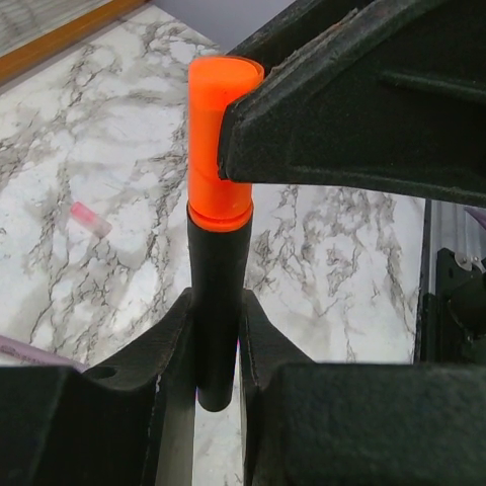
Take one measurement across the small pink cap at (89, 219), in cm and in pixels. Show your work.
Actual span ≈ 4.1 cm
Endpoints: (71, 206), (107, 233)
Apparent span = sqrt((107 - 71)^2 + (233 - 206)^2) = 45 px
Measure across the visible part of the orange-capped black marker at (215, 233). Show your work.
Actual span ≈ 1.5 cm
Endpoints: (188, 231), (250, 236)
Apparent span = sqrt((250 - 188)^2 + (236 - 231)^2) = 62 px
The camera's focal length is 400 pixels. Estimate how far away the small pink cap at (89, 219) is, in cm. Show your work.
Distance = focal length * actual span / apparent span = 400 * 4.1 / 45 = 36.4 cm
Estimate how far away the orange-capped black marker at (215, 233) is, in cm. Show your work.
Distance = focal length * actual span / apparent span = 400 * 1.5 / 62 = 9.7 cm
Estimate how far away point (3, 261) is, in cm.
32.3
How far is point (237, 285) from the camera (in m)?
0.109
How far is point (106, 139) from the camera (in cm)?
43.6
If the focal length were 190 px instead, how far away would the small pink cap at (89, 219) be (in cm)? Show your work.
Distance = focal length * actual span / apparent span = 190 * 4.1 / 45 = 17.3 cm
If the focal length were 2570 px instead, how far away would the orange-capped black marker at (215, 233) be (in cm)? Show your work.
Distance = focal length * actual span / apparent span = 2570 * 1.5 / 62 = 62.2 cm
